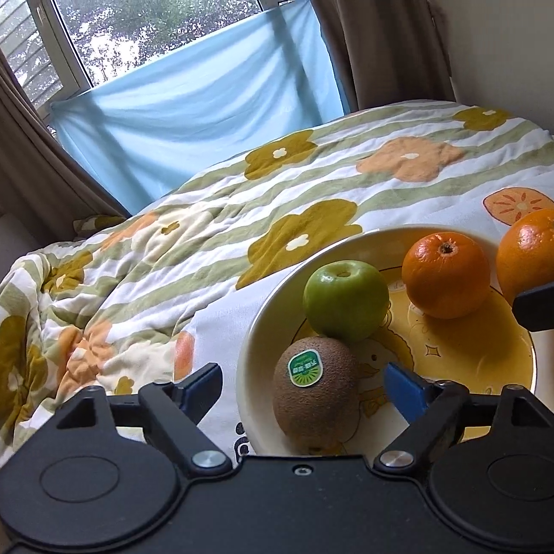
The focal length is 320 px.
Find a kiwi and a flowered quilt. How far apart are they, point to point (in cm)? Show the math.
Kiwi: pixel (314, 412), depth: about 14.8 cm
Flowered quilt: pixel (103, 308), depth: about 74.8 cm
Gap in the image plane: about 55.3 cm
Depth gap = 74.8 - 14.8 = 60.0 cm
Straight-line distance = sqrt(gap in the image plane^2 + depth gap^2) = sqrt(55.3^2 + 60.0^2) = 81.6 cm
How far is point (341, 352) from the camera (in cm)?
16.7
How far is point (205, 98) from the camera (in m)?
1.179
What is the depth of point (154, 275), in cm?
76.4
